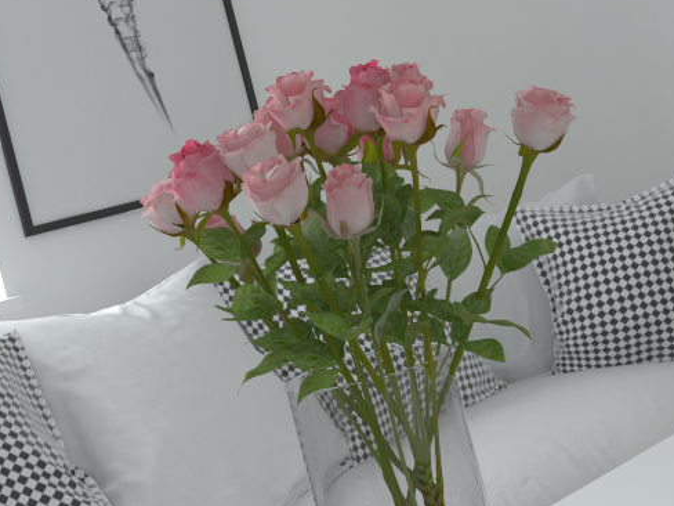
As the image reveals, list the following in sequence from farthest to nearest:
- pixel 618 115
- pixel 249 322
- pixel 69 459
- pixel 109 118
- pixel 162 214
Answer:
pixel 618 115 → pixel 109 118 → pixel 249 322 → pixel 69 459 → pixel 162 214

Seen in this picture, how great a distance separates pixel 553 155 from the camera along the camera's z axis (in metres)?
3.86

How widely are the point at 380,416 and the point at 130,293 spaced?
1.76 meters

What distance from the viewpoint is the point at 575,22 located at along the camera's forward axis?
3.72m

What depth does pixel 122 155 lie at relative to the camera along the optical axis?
9.23 feet

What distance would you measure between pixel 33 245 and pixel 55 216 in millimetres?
83

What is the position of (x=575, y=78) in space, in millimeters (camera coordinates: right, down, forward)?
(724, -534, 3769)

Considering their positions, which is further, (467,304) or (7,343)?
(7,343)

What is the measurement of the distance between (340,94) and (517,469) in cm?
117

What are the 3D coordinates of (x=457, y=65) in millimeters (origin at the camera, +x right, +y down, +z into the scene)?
(355, -553, 3623)

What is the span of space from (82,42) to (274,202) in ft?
6.29

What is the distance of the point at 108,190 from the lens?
9.11 ft

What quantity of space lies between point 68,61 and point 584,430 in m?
1.38

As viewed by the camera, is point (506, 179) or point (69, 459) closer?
point (69, 459)

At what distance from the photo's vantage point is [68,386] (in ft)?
7.22

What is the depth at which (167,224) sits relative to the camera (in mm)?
1195

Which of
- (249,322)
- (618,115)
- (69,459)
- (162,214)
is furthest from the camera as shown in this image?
(618,115)

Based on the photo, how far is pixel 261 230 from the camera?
1.17 meters

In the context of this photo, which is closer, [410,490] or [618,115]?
[410,490]

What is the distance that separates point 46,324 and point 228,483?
17.8 inches

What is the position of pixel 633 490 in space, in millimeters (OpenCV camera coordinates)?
(382, 306, 1637)

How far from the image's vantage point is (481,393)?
263 cm

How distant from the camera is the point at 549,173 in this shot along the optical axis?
383cm
